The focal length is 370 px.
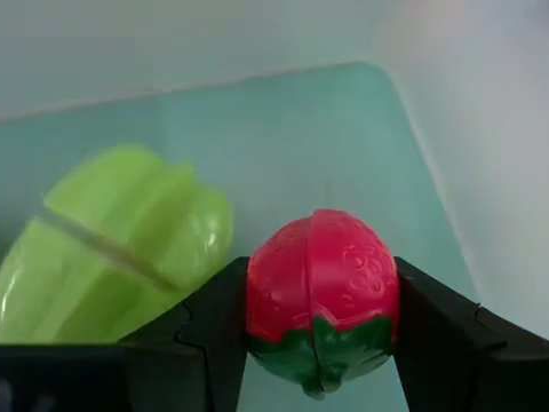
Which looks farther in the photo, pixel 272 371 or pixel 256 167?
pixel 256 167

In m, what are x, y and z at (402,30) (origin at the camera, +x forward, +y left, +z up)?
(0.176, -0.061, 0.084)

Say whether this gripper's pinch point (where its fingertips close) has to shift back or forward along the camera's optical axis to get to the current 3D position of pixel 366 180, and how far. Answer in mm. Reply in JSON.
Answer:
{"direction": "forward", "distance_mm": 43}

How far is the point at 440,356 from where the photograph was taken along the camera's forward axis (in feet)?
0.227

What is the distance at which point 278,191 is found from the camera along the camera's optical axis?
143mm

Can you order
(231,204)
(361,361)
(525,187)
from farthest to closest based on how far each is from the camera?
(525,187), (231,204), (361,361)

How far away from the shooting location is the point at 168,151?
139mm

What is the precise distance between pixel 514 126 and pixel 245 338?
165mm

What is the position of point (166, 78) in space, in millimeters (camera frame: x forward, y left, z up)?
(146, 42, 50)

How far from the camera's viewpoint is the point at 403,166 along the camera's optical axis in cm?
15.7

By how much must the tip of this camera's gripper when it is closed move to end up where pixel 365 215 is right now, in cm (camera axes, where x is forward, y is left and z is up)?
(3.8, -2.3, 1.6)

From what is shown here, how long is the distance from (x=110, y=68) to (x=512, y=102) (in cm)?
18.3

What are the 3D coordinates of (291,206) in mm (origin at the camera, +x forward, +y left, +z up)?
(142, -6, 0)

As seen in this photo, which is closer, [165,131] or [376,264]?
[376,264]

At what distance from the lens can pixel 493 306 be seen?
0.483ft

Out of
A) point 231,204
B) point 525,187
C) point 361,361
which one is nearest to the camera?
point 361,361

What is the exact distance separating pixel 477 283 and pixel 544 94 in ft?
0.359

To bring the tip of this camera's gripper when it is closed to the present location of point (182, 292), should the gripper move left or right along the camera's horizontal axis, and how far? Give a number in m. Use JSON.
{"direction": "left", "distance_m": 0.036}

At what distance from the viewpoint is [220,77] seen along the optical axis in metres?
0.151

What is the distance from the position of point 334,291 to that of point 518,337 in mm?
34

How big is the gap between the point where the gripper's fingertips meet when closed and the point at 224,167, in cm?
5.7

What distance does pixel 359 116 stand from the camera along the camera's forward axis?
15.9cm

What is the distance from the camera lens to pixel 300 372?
0.271 feet

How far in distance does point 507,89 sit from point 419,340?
0.157m

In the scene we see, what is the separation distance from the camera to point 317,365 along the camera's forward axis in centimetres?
8.0

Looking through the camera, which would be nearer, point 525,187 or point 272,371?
point 272,371

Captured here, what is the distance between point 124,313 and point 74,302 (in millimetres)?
11
